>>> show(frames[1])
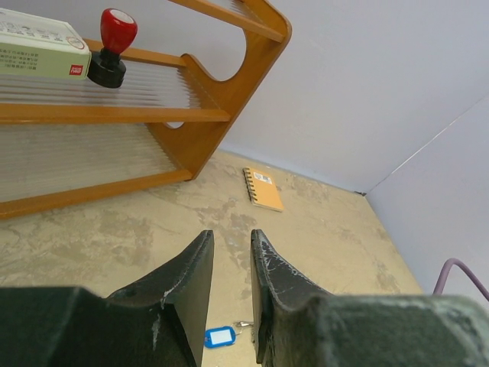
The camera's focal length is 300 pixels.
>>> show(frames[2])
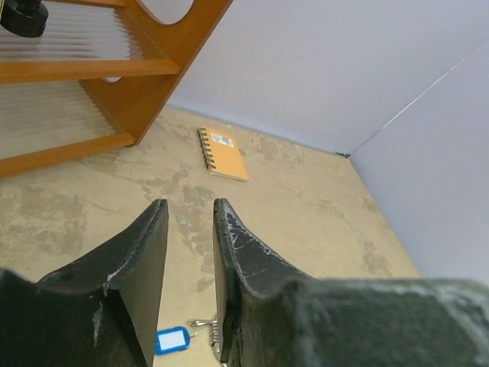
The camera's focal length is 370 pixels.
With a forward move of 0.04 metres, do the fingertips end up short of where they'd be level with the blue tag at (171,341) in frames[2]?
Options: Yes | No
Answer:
No
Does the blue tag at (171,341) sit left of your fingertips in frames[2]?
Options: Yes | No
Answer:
Yes
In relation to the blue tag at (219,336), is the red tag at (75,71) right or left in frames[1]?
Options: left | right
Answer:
left
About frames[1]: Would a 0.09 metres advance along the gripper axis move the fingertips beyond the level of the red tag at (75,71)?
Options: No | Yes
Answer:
No
